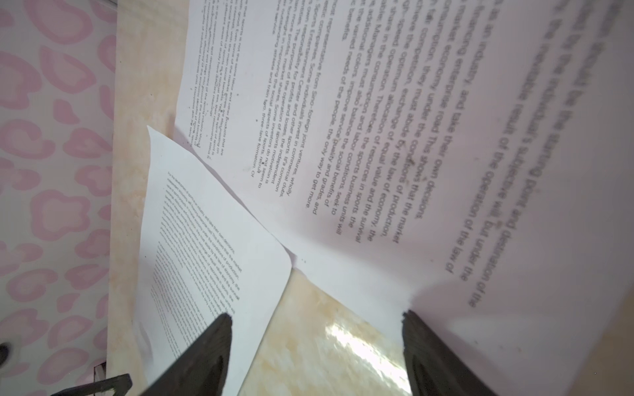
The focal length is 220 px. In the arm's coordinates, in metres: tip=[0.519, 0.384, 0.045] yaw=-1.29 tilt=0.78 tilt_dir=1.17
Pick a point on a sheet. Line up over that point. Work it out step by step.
Sheet: pixel (417, 135)
Going straight down, the gripper lands at: (345, 300)
Error right in the picture ~ 0.035 m
Error up in the picture ~ 0.075 m
Picture right, in the arm's axes = (cos(yaw), sin(yaw)) = (cos(-1.29), sin(-1.29)) = (0.277, -0.961)
Picture up, in the arm's axes = (-sin(yaw), cos(yaw)) = (0.961, 0.277)
Move = error right * picture right + error up * picture up = 0.035 * (0.277, -0.961) + 0.075 * (0.961, 0.277) = (0.082, -0.013) m
Target = tip + move = (0.519, 0.384) + (0.082, -0.013) = (0.601, 0.371) m
Length of the move = sqrt(0.082**2 + (-0.013)**2) = 0.083 m
Already lined up (within 0.02 m)? 0.083 >= 0.02, so no
